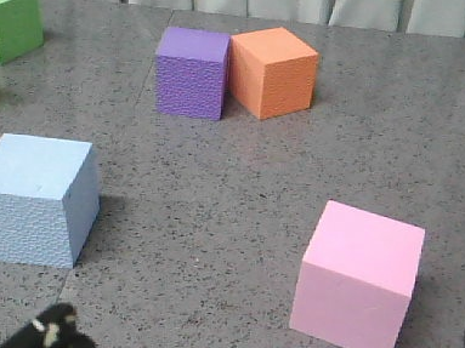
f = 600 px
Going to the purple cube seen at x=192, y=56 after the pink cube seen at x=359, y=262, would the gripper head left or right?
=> left
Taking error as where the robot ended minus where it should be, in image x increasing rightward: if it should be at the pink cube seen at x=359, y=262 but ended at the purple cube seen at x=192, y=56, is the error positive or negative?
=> negative
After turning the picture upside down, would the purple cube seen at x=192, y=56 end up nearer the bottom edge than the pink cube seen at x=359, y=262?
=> yes
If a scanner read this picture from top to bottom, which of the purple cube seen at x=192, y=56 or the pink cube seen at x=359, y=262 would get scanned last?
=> the pink cube
